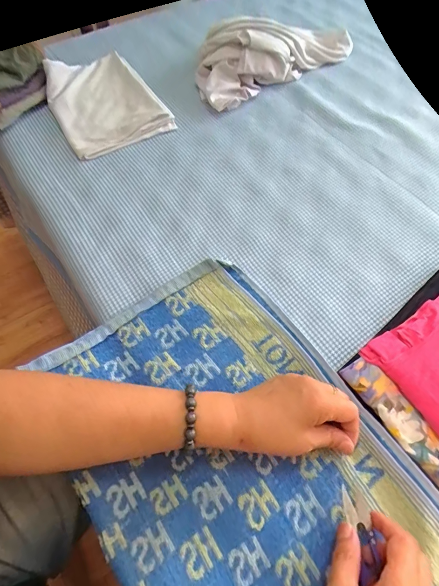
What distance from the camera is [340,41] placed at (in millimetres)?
646

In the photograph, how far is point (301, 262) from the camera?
1.490 ft

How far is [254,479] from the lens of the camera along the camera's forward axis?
331 mm

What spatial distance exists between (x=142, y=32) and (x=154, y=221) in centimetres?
51.7

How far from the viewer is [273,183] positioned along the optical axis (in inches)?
19.97

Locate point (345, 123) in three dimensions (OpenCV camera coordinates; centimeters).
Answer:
(20.8, -28.1, 57.3)

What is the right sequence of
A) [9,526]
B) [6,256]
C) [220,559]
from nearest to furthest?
[220,559]
[9,526]
[6,256]

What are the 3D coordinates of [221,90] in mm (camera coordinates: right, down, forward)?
(3, -331, 567)

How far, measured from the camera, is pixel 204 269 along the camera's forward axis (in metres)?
0.435

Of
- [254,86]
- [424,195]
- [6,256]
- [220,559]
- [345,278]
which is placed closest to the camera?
[220,559]

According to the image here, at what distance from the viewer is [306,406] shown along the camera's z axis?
302 millimetres

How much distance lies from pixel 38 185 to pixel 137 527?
89.4 centimetres

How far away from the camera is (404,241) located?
0.469 m

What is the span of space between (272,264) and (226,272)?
0.212 ft

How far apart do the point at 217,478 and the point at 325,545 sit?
110 mm

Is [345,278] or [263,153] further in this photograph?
[263,153]

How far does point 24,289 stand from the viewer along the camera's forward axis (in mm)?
960

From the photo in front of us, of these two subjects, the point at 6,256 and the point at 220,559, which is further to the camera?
the point at 6,256

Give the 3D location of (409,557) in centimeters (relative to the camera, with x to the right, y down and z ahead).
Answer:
(14.1, 19.5, 25.6)

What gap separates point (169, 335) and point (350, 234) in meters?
0.278

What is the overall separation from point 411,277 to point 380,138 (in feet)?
0.828

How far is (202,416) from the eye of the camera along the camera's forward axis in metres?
0.297

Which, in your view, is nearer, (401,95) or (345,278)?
(345,278)
